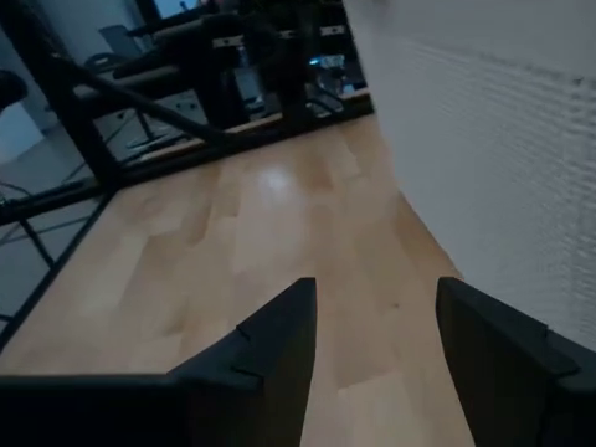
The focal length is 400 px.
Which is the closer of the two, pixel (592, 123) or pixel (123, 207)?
Pixel (592, 123)
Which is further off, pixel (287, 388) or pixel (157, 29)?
Pixel (157, 29)
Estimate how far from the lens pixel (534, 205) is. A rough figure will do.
Roughly 16 cm
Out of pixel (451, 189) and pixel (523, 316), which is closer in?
Pixel (523, 316)
